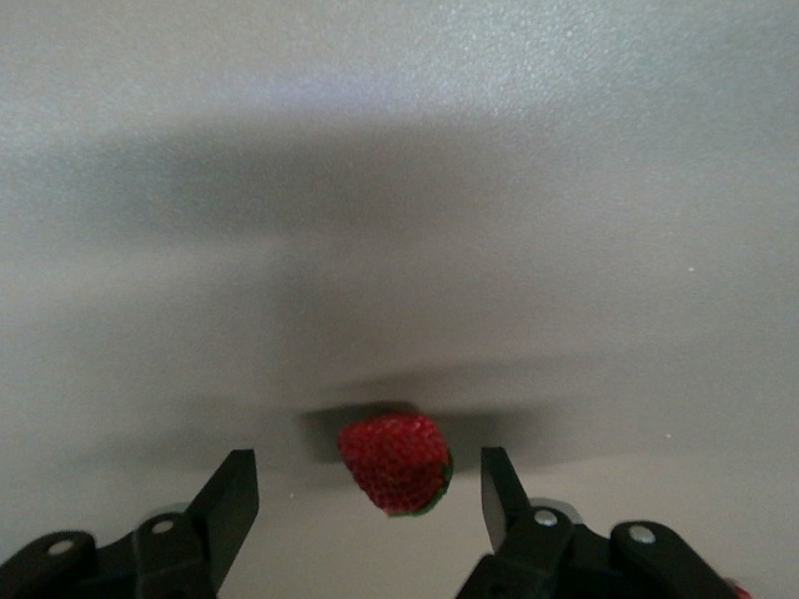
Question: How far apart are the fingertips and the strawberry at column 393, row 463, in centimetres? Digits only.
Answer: 2.2

